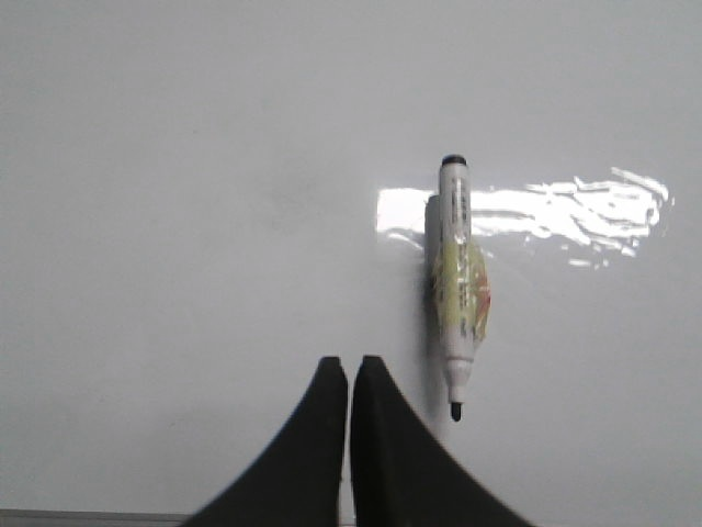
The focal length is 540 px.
> Measured from the camera, is pixel 659,336 farther than pixel 123,469? Yes or no?
yes
> What's the camera depth reading for pixel 494,456? Tell me briefly.
9.9 inches.
> So how far away from us is pixel 259,412 in this picture? Answer in a sentence.
I'd say 10.0 inches.
